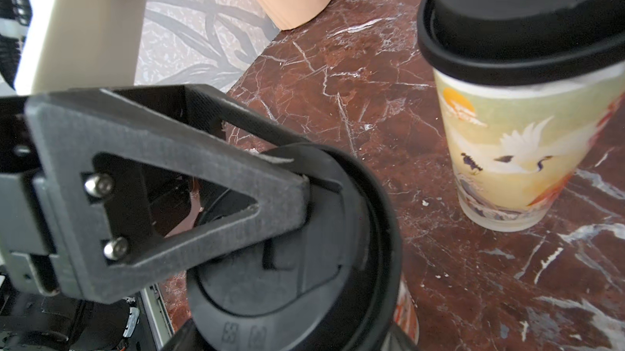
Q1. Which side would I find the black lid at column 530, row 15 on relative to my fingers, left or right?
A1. right

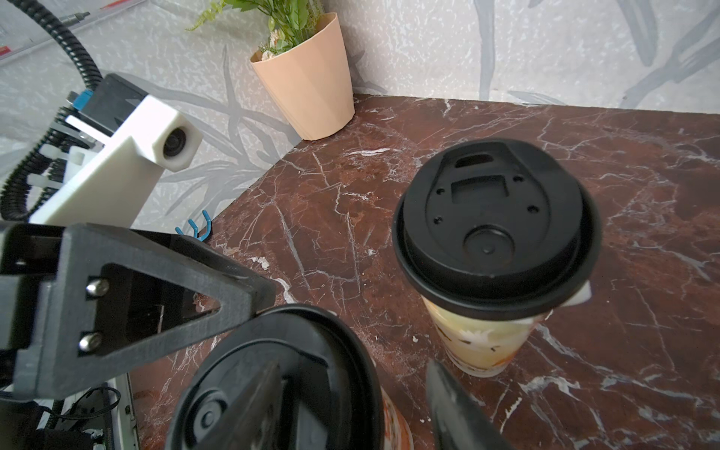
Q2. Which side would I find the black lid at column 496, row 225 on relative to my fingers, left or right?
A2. right

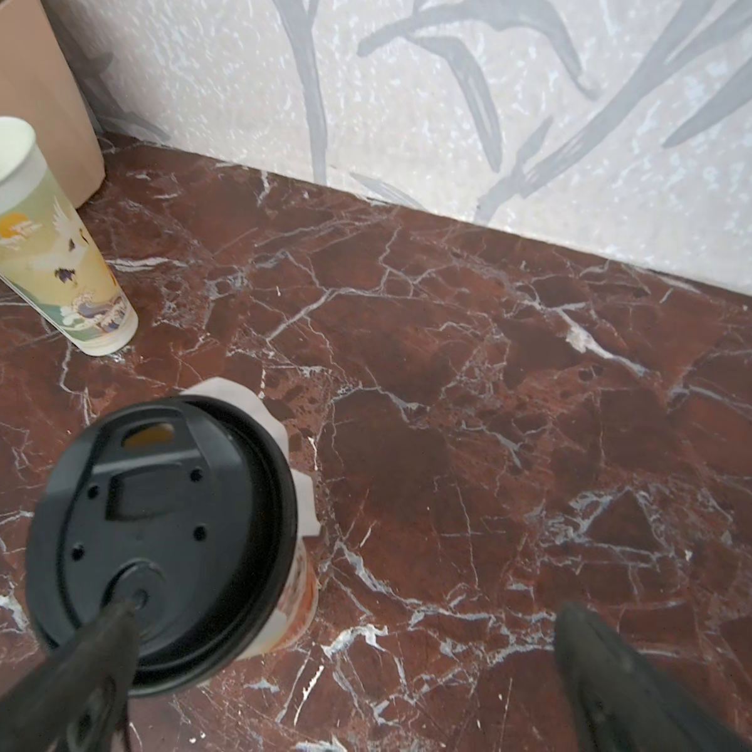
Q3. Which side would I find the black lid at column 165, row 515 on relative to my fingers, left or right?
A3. left

